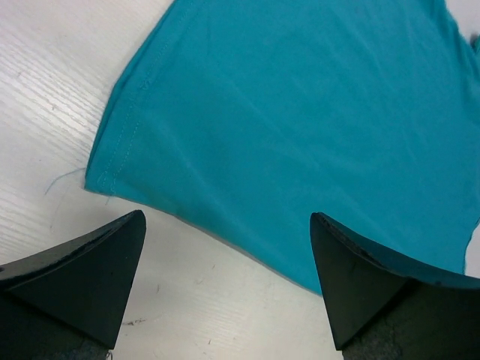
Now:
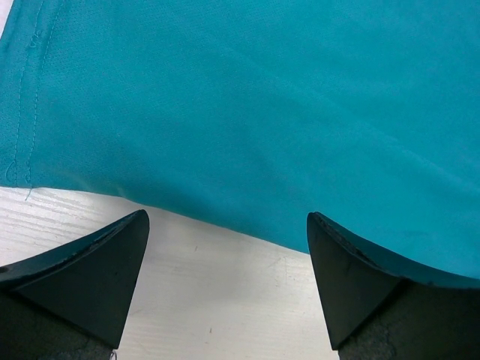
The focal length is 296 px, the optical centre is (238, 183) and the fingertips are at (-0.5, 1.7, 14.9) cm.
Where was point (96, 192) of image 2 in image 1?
[155, 207]
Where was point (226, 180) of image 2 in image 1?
[248, 213]
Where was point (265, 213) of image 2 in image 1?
[269, 243]
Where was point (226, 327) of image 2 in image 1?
[222, 339]
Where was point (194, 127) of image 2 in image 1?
[235, 170]
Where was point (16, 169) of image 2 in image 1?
[106, 178]
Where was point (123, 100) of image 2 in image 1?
[193, 140]
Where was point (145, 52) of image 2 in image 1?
[213, 108]
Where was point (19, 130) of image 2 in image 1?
[117, 148]
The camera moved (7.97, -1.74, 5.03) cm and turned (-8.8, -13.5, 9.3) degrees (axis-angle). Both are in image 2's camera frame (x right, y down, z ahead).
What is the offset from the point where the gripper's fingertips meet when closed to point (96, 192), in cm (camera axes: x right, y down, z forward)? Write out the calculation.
Match in image 1: (155, 207)
Lens distortion: small
With the camera's turn undone = (155, 207) rotated by (8.8, 13.5, -9.3) degrees = (228, 168)
Parallax in x = 228 - 96 = 132 px
Pixels from centre = 228 - 238 = -10 px
Depth = (focal length * move right - pixels from centre * move ahead) / parallax = (296 * 7.97 - (-10) * 5.03) / 132 = (2359.12 - (-50.3)) / 132 = 2409.42 / 132 = 18.3 cm
Right of the camera = (x - centre x) * depth / focal length = (96 - 238) * 18.3 / 296 = -8.8 cm
Down from the camera = (y - centre y) * depth / focal length = (192 - 183) * 18.3 / 296 = 0.6 cm
Offset = (right, down, depth) - fingertips = (-8.8, 0.6, 18.3) - (-0.5, 1.7, 14.9) = (-8.3, -1.1, 3.4) cm
Between the fingers? no
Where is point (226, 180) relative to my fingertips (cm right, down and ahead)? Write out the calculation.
Match in image 1: (248, 213)
Lens distortion: small
With the camera's turn undone = (248, 213) rotated by (8.8, 13.5, -9.3) degrees = (321, 160)
Parallax in x = 321 - 226 = 95 px
Pixels from centre = 321 - 238 = 83 px
Depth = (focal length * move right - pixels from centre * move ahead) / parallax = (296 * 7.97 - 83 * 5.03) / 95 = (2359.12 - 417.49) / 95 = 1941.63 / 95 = 20.4 cm
Right of the camera = (x - centre x) * depth / focal length = (226 - 238) * 20.4 / 296 = -0.8 cm
Down from the camera = (y - centre y) * depth / focal length = (180 - 183) * 20.4 / 296 = -0.2 cm
Offset = (right, down, depth) - fingertips = (-0.8, -0.2, 20.4) - (-0.5, 1.7, 14.9) = (-0.3, -1.9, 5.5) cm
Between the fingers? no
